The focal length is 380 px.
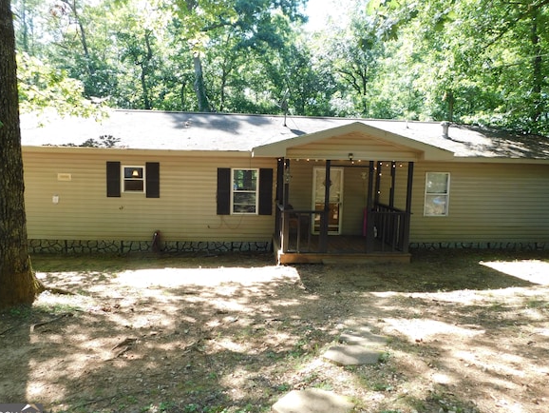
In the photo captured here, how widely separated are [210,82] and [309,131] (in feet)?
55.9

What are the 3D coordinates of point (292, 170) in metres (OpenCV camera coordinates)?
(0.48, -0.97, 10.27)

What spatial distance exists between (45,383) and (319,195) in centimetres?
800

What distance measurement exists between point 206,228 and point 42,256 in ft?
13.6

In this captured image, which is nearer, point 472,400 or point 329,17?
point 472,400

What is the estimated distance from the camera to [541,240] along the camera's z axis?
1114 cm

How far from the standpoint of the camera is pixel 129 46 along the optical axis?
2399 cm

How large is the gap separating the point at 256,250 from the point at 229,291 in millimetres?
3772

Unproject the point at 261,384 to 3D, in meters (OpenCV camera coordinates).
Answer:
(-0.11, 1.50, 3.22)

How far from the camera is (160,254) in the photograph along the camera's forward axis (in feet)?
32.2

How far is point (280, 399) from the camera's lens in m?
2.93

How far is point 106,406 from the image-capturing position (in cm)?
291

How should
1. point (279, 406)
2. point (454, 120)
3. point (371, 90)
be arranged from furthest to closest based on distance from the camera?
point (371, 90)
point (454, 120)
point (279, 406)

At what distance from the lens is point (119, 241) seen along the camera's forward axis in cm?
1008

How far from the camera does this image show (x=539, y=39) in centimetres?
1337

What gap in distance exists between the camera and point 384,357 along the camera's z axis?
11.7ft

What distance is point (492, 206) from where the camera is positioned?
1080 cm

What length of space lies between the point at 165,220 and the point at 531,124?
14.1 m

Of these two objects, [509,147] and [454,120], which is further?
[454,120]

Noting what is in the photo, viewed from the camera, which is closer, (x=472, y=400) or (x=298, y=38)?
(x=472, y=400)

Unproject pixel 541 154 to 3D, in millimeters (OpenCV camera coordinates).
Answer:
(7414, -1437, 10364)

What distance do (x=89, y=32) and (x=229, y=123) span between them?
19432 millimetres

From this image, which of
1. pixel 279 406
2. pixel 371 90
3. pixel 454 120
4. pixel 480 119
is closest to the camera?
pixel 279 406
